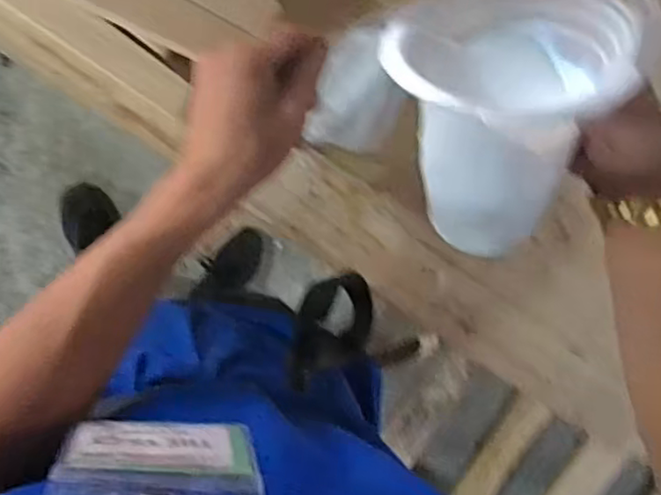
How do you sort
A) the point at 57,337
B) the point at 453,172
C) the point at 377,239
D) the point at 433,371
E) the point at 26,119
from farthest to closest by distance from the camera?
the point at 433,371
the point at 26,119
the point at 377,239
the point at 453,172
the point at 57,337

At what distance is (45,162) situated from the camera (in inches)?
47.62

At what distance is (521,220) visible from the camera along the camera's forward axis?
0.381 m

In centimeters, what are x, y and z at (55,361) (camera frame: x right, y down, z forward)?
(-14.9, 6.2, 32.1)

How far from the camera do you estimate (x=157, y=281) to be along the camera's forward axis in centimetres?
35.2

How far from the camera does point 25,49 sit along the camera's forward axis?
0.452 meters

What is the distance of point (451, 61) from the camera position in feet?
1.124

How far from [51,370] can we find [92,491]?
73 mm

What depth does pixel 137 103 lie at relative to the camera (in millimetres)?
465

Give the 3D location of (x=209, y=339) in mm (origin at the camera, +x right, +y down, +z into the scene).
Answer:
(-95, 72, 482)

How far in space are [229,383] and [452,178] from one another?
0.208 meters

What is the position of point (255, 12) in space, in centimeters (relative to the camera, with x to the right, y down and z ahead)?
(-5.1, -15.7, 41.9)

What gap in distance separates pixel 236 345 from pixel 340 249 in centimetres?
11.9

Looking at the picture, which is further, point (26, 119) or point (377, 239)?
point (26, 119)

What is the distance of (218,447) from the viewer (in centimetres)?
33.3

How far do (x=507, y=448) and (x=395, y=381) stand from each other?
304mm

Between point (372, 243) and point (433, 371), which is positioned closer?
point (372, 243)

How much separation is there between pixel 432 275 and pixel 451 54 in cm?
25.0

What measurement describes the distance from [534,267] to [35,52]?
1.453ft

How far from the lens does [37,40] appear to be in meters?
0.445

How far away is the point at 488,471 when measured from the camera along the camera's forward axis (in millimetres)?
1390

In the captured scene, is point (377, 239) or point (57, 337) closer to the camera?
point (57, 337)

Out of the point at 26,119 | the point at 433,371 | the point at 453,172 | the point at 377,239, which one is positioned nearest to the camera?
the point at 453,172
